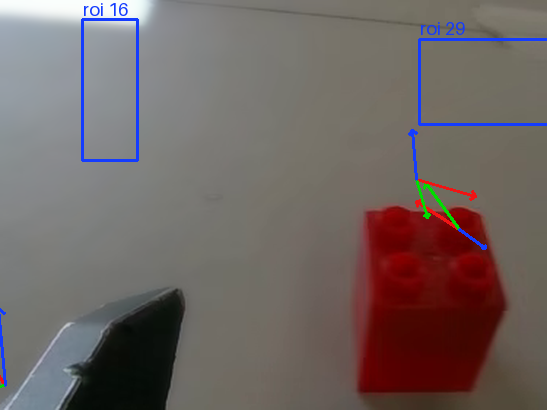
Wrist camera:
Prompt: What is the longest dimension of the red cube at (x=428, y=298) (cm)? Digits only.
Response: 4.7

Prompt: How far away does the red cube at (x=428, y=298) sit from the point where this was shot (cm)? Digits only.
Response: 12.9

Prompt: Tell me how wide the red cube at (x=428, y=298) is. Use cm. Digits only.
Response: 3.2

